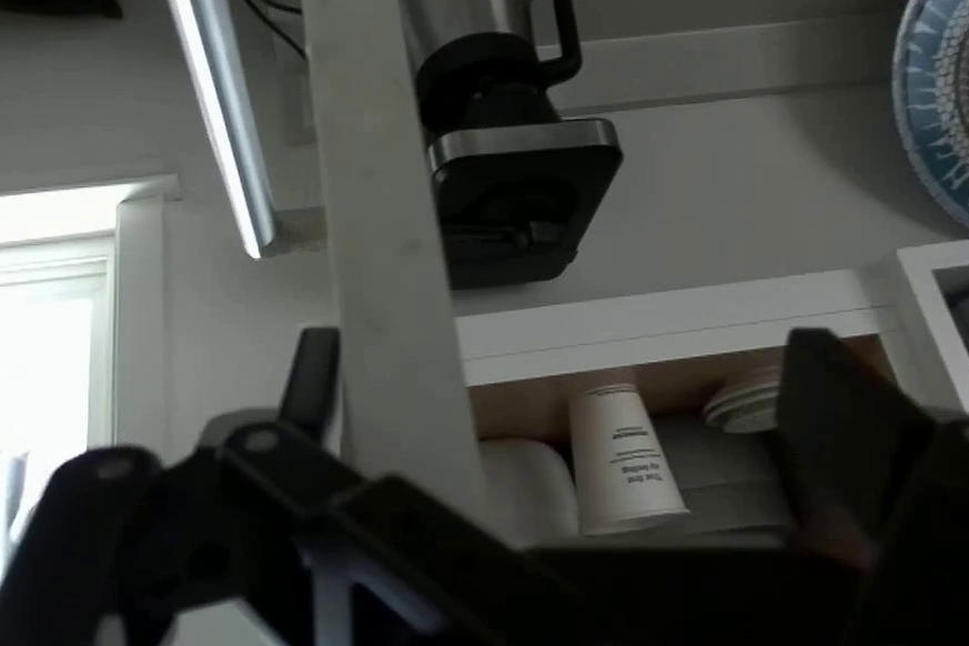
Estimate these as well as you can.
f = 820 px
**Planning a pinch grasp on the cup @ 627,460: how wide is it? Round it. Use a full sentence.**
Side to side, the width of the cup @ 627,460 is about 6 cm.

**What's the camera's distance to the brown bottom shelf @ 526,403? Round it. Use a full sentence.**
The depth of the brown bottom shelf @ 526,403 is 60 cm.

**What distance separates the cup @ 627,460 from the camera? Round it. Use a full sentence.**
From where the picture was taken, the cup @ 627,460 is about 57 cm away.

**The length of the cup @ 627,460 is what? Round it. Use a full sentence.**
The overall length of the cup @ 627,460 works out to 10 cm.

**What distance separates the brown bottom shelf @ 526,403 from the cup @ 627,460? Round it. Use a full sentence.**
The real-world distance between the brown bottom shelf @ 526,403 and the cup @ 627,460 is approximately 8 cm.

